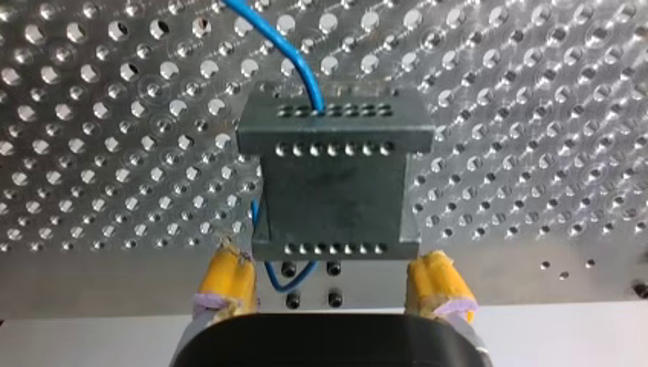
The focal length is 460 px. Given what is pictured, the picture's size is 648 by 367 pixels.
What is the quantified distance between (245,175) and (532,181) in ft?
0.544

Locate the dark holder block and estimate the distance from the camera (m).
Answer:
(332, 187), 0.125 m

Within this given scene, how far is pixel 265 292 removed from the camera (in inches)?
12.37

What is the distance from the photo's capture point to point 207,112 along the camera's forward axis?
24.2 cm

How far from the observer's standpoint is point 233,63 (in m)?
0.228

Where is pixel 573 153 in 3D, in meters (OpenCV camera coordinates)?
(0.138, -0.024, 0.257)

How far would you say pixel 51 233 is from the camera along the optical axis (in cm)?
28.7

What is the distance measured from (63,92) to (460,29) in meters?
0.200

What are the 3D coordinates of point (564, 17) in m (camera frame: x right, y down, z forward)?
(0.112, -0.084, 0.217)

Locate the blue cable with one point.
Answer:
(297, 52)

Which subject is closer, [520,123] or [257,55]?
[257,55]

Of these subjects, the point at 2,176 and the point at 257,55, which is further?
the point at 2,176

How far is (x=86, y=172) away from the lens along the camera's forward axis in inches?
10.39

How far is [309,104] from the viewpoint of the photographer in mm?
118

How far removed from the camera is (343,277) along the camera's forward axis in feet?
1.007

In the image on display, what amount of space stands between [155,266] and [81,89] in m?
0.121

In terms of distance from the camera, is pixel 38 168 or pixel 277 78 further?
pixel 38 168

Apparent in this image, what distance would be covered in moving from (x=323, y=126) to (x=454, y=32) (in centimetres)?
13.9

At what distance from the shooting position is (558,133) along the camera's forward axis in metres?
0.250
